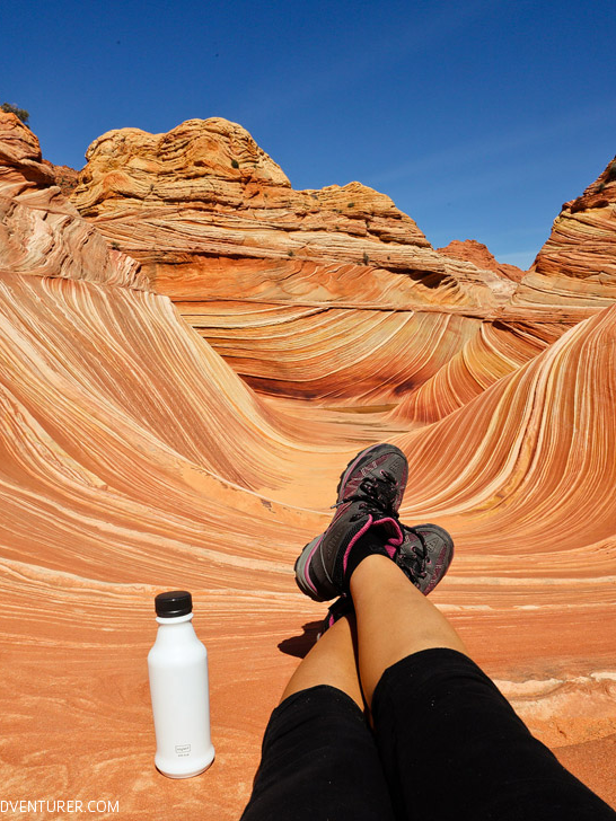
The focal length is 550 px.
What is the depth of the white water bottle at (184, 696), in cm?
102.0
